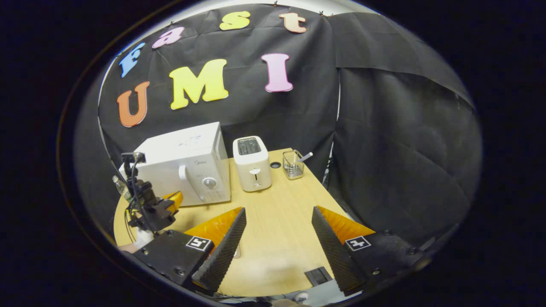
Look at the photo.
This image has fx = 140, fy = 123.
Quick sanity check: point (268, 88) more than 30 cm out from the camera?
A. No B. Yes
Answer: B. Yes
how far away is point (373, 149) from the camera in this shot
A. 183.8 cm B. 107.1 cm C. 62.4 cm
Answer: C. 62.4 cm
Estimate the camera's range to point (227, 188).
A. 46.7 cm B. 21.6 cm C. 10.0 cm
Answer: A. 46.7 cm
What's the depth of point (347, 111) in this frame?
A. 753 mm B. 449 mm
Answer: A. 753 mm
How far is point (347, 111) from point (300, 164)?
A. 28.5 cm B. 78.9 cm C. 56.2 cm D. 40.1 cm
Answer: C. 56.2 cm
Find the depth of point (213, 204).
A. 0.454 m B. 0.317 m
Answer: A. 0.454 m
